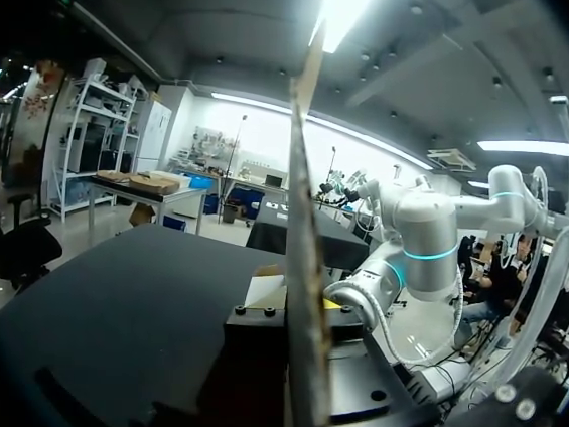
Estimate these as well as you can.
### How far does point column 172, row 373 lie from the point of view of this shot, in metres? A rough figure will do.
0.19 metres

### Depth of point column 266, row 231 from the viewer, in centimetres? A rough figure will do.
116 centimetres

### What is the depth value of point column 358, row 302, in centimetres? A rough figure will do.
28 centimetres

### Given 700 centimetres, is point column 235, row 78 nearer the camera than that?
yes

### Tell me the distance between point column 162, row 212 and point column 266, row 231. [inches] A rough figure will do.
27 inches

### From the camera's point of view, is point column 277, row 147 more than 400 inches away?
no

